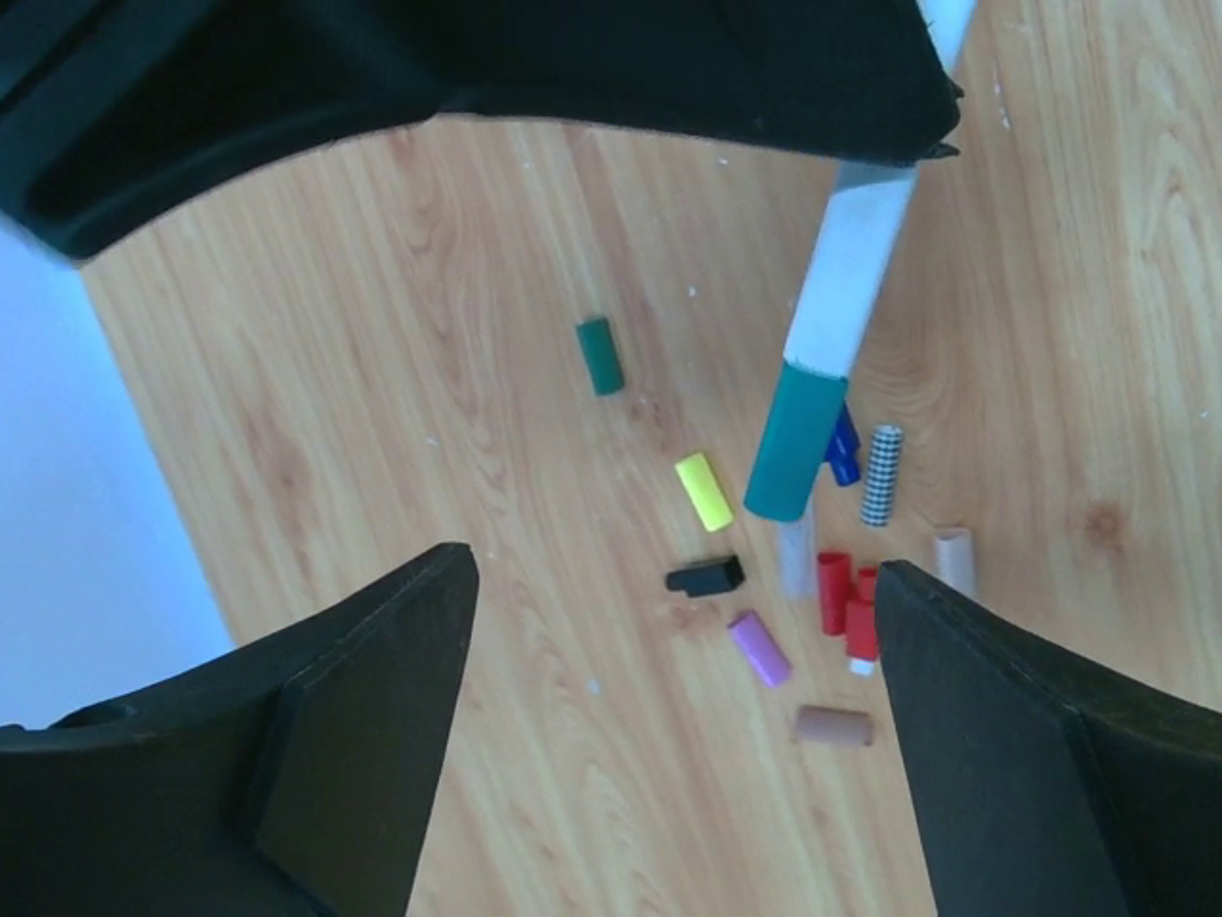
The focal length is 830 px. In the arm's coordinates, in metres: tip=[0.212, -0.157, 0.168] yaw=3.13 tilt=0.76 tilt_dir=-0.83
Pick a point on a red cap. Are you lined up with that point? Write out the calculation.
Red cap: at (831, 562)
Spot straight below the gripper: (936, 392)
Offset right in the picture ≈ -0.029 m
Offset up in the picture ≈ -0.068 m
Picture right, in the arm's axes = (cos(yaw), sin(yaw)) = (cos(3.13), sin(3.13)) = (-1.000, 0.012)
Picture up, in the arm's axes = (-sin(yaw), cos(yaw)) = (-0.012, -1.000)
Move = offset right × picture right + offset up × picture up = -0.029 × (-1.000, 0.012) + (-0.068) × (-0.012, -1.000) = (0.030, 0.068) m
Target = tip + move = (0.212, -0.157) + (0.030, 0.068) = (0.242, -0.089) m
Distance to move = √(0.030² + 0.068²) = 0.074 m
Lined up (within 0.02 m)? 0.074 ≥ 0.02, so no
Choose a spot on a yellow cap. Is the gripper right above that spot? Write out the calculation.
Yellow cap: at (697, 476)
Spot straight below the gripper: (936, 392)
Offset right in the picture ≈ -0.086 m
Offset up in the picture ≈ -0.046 m
Picture right, in the arm's axes = (cos(yaw), sin(yaw)) = (cos(3.13), sin(3.13)) = (-1.000, 0.012)
Picture up, in the arm's axes = (-sin(yaw), cos(yaw)) = (-0.012, -1.000)
Move = offset right × picture right + offset up × picture up = -0.086 × (-1.000, 0.012) + (-0.046) × (-0.012, -1.000) = (0.087, 0.045) m
Target = tip + move = (0.212, -0.157) + (0.087, 0.045) = (0.299, -0.112) m
Distance to move = √(0.087² + 0.045²) = 0.098 m
Lined up (within 0.02 m)? 0.098 ≥ 0.02, so no
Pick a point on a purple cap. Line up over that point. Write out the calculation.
Purple cap: at (753, 639)
Spot straight below the gripper: (936, 392)
Offset right in the picture ≈ -0.059 m
Offset up in the picture ≈ -0.111 m
Picture right, in the arm's axes = (cos(yaw), sin(yaw)) = (cos(3.13), sin(3.13)) = (-1.000, 0.012)
Picture up, in the arm's axes = (-sin(yaw), cos(yaw)) = (-0.012, -1.000)
Move = offset right × picture right + offset up × picture up = -0.059 × (-1.000, 0.012) + (-0.111) × (-0.012, -1.000) = (0.060, 0.110) m
Target = tip + move = (0.212, -0.157) + (0.060, 0.110) = (0.272, -0.047) m
Distance to move = √(0.060² + 0.110²) = 0.125 m
Lined up before the move (within 0.02 m)? 0.125 ≥ 0.02, so no
